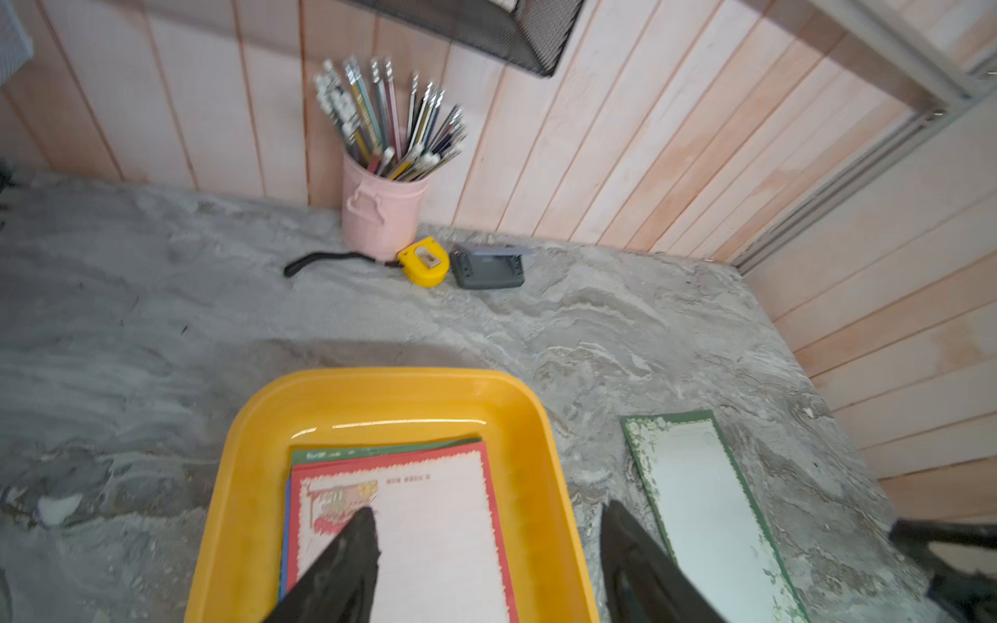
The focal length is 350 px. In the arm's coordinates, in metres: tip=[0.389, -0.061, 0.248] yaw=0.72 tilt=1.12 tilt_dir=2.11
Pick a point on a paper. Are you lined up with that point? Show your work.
Paper: pixel (431, 527)
Where the gripper would land if lowered straight down: (383, 559)
Error right in the picture ≈ 0.035 m
Error up in the picture ≈ 0.021 m
Picture right, in the arm's axes = (cos(yaw), sin(yaw)) = (cos(0.72), sin(0.72)) = (0.752, 0.659)
Picture up, in the arm's axes = (-sin(yaw), cos(yaw)) = (-0.659, 0.752)
Move = error right × picture right + error up × picture up = 0.035 × (0.752, 0.659) + 0.021 × (-0.659, 0.752) = (0.012, 0.039) m
New position = tip + move = (0.389, -0.061) + (0.012, 0.039) = (0.401, -0.022) m
Distance to move = √(0.012² + 0.039²) = 0.041 m
Lined up (within 0.02 m)? 0.041 ≥ 0.02, so no
